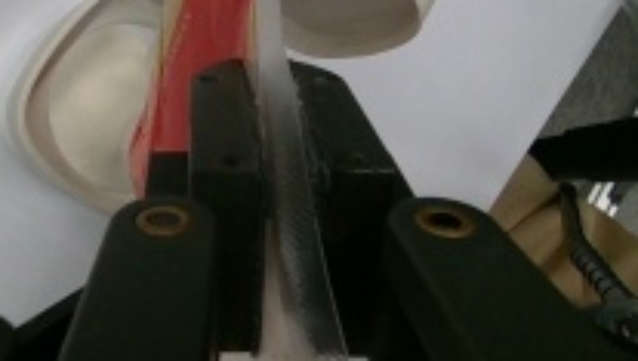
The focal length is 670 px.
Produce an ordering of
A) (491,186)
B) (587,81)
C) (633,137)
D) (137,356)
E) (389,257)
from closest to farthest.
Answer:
(137,356) → (389,257) → (491,186) → (633,137) → (587,81)

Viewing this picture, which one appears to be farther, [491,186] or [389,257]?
[491,186]

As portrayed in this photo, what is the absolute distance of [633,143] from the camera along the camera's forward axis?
0.58 meters

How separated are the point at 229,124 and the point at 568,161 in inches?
22.47

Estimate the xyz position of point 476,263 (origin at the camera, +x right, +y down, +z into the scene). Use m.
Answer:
(0.015, 0.008, 0.073)

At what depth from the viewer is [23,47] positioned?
0.928 ft

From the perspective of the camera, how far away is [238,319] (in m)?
0.09

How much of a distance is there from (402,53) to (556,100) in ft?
0.39

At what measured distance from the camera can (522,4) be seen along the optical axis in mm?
427

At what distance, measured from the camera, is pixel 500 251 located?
0.07 m

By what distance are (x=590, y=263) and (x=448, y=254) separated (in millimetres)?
443

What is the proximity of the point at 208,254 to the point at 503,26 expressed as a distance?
385 millimetres

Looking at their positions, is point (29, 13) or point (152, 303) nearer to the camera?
point (152, 303)

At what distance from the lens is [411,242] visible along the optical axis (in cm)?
7.5

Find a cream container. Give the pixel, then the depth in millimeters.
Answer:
(81, 100), 299 millimeters

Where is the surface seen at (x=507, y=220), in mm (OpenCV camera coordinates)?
(122, 25, 483)

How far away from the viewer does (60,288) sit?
0.991 ft

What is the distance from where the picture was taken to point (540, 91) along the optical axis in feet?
1.45
